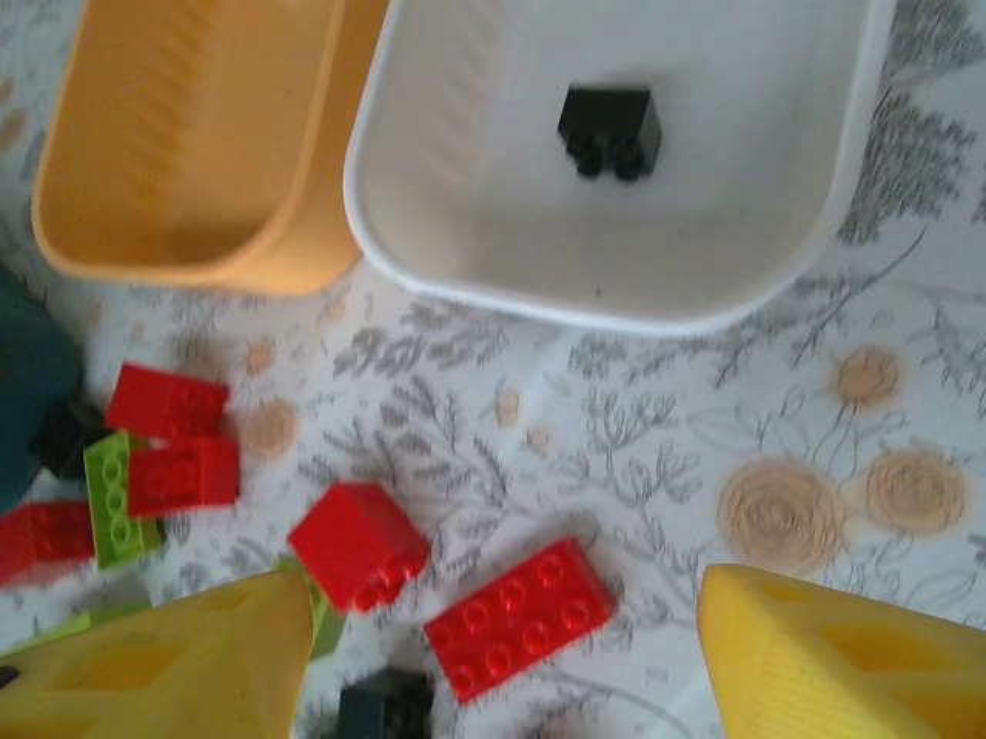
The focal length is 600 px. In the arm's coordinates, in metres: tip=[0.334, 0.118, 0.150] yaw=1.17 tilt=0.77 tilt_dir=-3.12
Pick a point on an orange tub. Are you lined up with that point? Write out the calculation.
Orange tub: at (193, 157)
Where the gripper would land if it went straight down: (643, 551)
Error right in the image ≈ -0.231 m
Error up in the image ≈ 0.212 m
Image right, in the arm's axes = (cos(yaw), sin(yaw)) = (cos(1.17), sin(1.17)) = (0.390, 0.921)
Image up, in the arm's axes = (-sin(yaw), cos(yaw)) = (-0.921, 0.390)
Move = error right * image right + error up * image up = -0.231 * (0.390, 0.921) + 0.212 * (-0.921, 0.390) = (-0.285, -0.130) m
Target = tip + move = (0.334, 0.118) + (-0.285, -0.130) = (0.049, -0.012) m
Length of the move = sqrt((-0.285)^2 + (-0.130)^2) = 0.313 m
Lined up (within 0.02 m)? 0.313 >= 0.02, so no
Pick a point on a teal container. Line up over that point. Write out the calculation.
Teal container: at (39, 357)
Where the gripper would land if it went straight down: (643, 551)
Error right in the image ≈ -0.309 m
Error up in the image ≈ 0.101 m
Image right, in the arm's axes = (cos(yaw), sin(yaw)) = (cos(1.17), sin(1.17)) = (0.390, 0.921)
Image up, in the arm's axes = (-sin(yaw), cos(yaw)) = (-0.921, 0.390)
Move = error right * image right + error up * image up = -0.309 * (0.390, 0.921) + 0.101 * (-0.921, 0.390) = (-0.214, -0.245) m
Target = tip + move = (0.334, 0.118) + (-0.214, -0.245) = (0.120, -0.127) m
Length of the move = sqrt((-0.214)^2 + (-0.245)^2) = 0.325 m
Lined up to begin with (within 0.02 m)? 0.325 >= 0.02, so no
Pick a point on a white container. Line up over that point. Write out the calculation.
White container: at (470, 207)
Where the gripper would land if it went straight down: (643, 551)
Error right in the image ≈ -0.062 m
Error up in the image ≈ 0.146 m
Image right, in the arm's axes = (cos(yaw), sin(yaw)) = (cos(1.17), sin(1.17)) = (0.390, 0.921)
Image up, in the arm's axes = (-sin(yaw), cos(yaw)) = (-0.921, 0.390)
Move = error right * image right + error up * image up = -0.062 * (0.390, 0.921) + 0.146 * (-0.921, 0.390) = (-0.159, 0.000) m
Target = tip + move = (0.334, 0.118) + (-0.159, 0.000) = (0.175, 0.118) m
Length of the move = sqrt((-0.159)^2 + 0.000^2) = 0.159 m
Lined up to begin with (within 0.02 m)? 0.159 >= 0.02, so no
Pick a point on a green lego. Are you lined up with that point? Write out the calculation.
Green lego: at (120, 538)
Where the gripper would land if it went straight down: (643, 551)
Error right in the image ≈ -0.253 m
Error up in the image ≈ 0.006 m
Image right, in the arm's axes = (cos(yaw), sin(yaw)) = (cos(1.17), sin(1.17)) = (0.390, 0.921)
Image up, in the arm's axes = (-sin(yaw), cos(yaw)) = (-0.921, 0.390)
Move = error right * image right + error up * image up = -0.253 * (0.390, 0.921) + 0.006 * (-0.921, 0.390) = (-0.104, -0.231) m
Target = tip + move = (0.334, 0.118) + (-0.104, -0.231) = (0.230, -0.113) m
Length of the move = sqrt((-0.104)^2 + (-0.231)^2) = 0.253 m
Lined up (within 0.02 m)? 0.253 >= 0.02, so no
